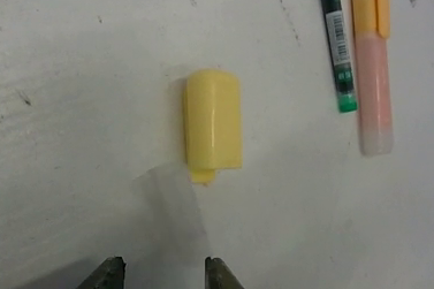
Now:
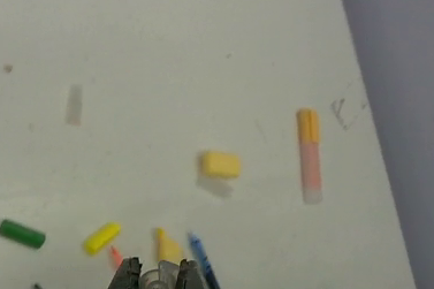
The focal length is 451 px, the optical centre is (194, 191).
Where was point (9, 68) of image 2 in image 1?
out of view
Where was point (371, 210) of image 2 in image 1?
out of view
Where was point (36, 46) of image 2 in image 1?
out of view
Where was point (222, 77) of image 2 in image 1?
out of view
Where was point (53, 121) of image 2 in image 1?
out of view
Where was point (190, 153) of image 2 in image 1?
[145, 100]
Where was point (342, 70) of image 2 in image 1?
out of view
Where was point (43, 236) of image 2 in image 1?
out of view
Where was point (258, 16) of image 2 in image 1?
out of view
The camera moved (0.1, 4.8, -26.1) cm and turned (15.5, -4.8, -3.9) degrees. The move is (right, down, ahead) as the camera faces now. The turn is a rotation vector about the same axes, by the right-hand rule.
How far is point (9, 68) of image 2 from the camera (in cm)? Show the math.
Same point in image 1: out of view, so can't triangulate
Estimated depth ≈ 33.9 cm
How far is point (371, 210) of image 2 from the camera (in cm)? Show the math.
Same point in image 1: out of view, so can't triangulate
Estimated depth ≈ 63.0 cm
